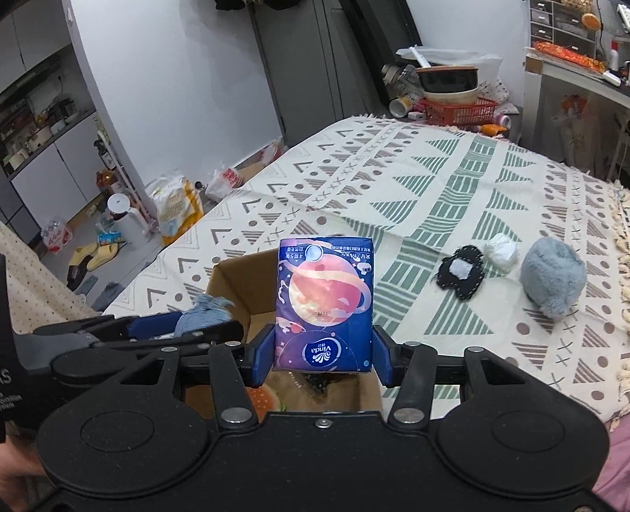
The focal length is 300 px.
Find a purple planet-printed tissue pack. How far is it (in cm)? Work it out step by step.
Location: (325, 276)
Endpoints: (322, 371), (325, 237)
Apparent span = √((325 - 322)² + (371 - 237)²) = 134 px
Actual span ≈ 6.2 cm
Depth = focal length · actual span / apparent span = 300 · 6.2 / 134 = 13.9 cm
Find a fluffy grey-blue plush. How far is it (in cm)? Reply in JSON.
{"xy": [552, 271], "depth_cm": 23.7}
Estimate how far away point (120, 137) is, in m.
1.00
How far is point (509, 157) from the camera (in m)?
0.49
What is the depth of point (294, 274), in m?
0.14
